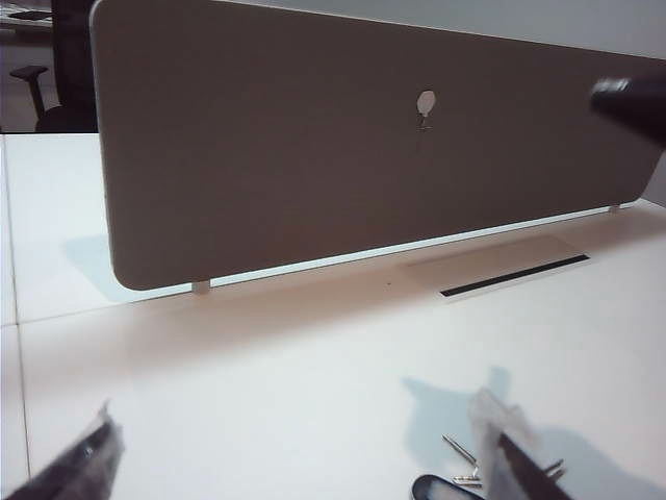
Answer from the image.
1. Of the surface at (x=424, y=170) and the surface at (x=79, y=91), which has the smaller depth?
the surface at (x=424, y=170)
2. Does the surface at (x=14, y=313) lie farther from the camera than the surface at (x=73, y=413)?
yes
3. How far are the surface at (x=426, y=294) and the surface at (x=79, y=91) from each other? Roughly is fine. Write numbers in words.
two hundred fifty-two centimetres
